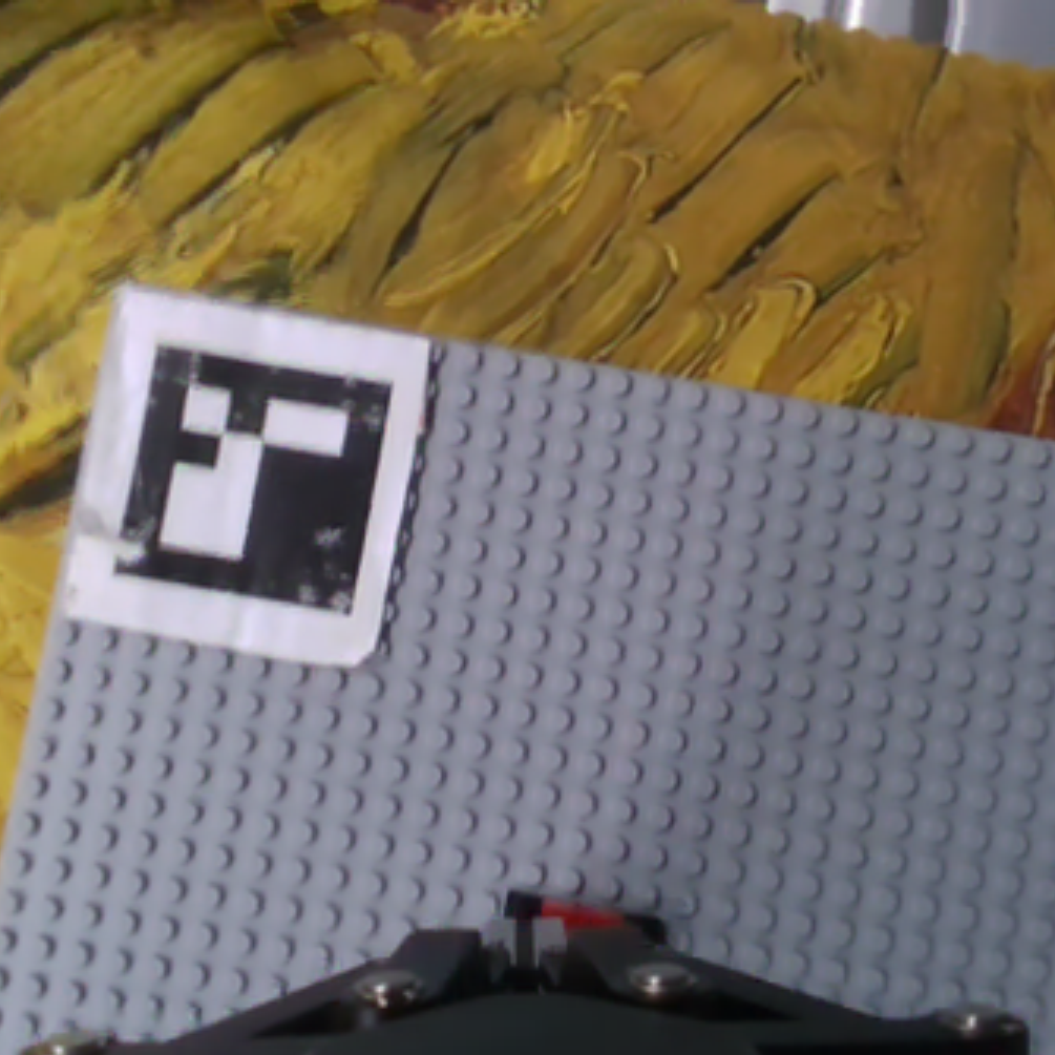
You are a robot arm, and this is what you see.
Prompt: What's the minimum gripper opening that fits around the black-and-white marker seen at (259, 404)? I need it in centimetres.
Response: 6.6 cm

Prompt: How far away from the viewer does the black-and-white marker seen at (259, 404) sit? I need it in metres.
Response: 0.296 m

